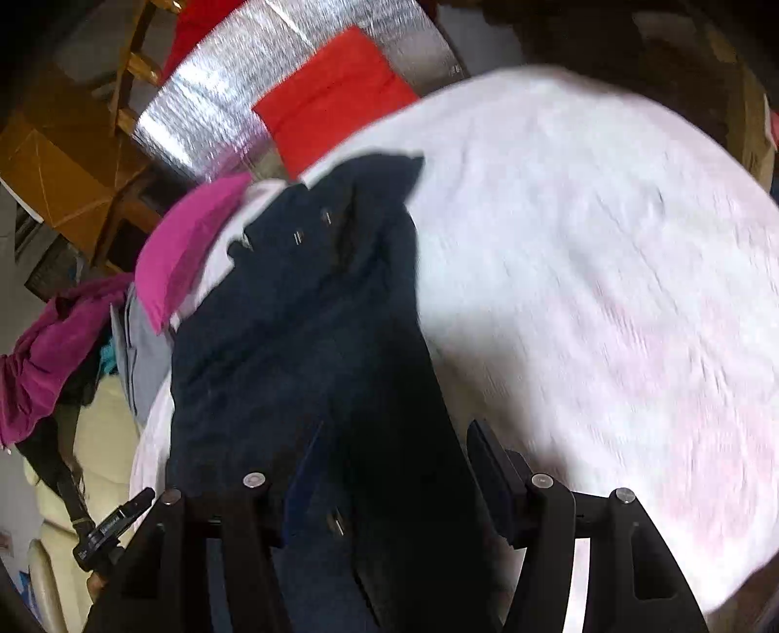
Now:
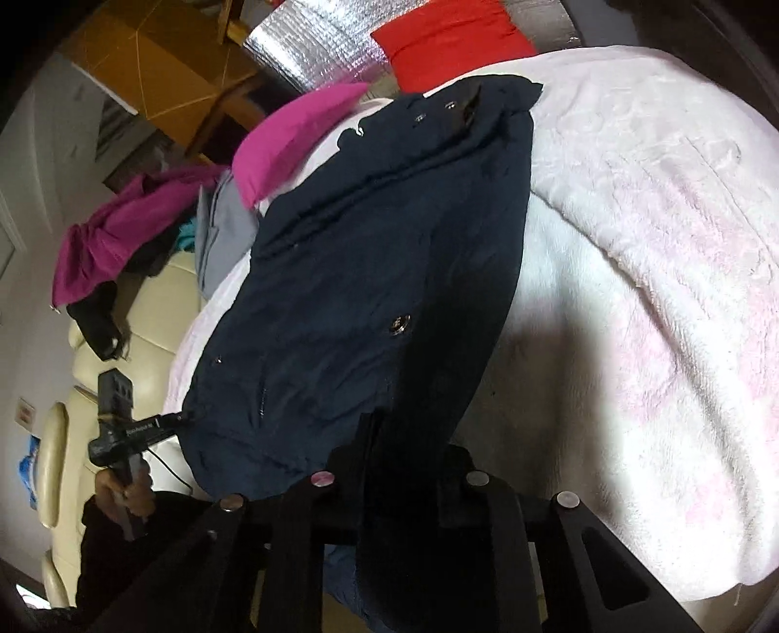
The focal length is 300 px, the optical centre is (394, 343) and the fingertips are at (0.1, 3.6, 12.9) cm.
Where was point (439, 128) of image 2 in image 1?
[317, 261]
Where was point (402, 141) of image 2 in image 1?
[284, 278]
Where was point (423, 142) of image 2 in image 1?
[304, 280]
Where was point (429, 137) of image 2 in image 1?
[308, 273]
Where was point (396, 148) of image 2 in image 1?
[278, 288]
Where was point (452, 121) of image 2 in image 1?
[329, 252]
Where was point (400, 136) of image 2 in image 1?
[281, 269]
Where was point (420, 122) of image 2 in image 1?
[299, 246]
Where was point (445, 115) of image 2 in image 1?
[322, 239]
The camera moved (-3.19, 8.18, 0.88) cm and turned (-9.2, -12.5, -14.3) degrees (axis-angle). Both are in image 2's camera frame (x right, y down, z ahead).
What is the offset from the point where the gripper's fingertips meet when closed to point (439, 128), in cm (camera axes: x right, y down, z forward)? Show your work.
In image 1: (317, 261)
Lens distortion: too large to triangulate
Depth by eye ≈ 20.3 cm
Right of the camera ≈ 3.8 cm
Down from the camera ≈ -18.1 cm
From the fingertips = (right, down, depth) − fingertips = (3.8, -18.1, 20.3) − (0.1, 3.6, 12.9) = (3.7, -21.7, 7.4) cm
Between the fingers? no
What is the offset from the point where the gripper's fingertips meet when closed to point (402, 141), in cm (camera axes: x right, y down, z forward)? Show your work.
In image 1: (284, 278)
Lens distortion: too large to triangulate
Depth by eye ≈ 23.0 cm
Right of the camera ≈ 0.8 cm
Down from the camera ≈ -18.5 cm
From the fingertips = (right, down, depth) − fingertips = (0.8, -18.5, 23.0) − (0.1, 3.6, 12.9) = (0.7, -22.1, 10.1) cm
Between the fingers? no
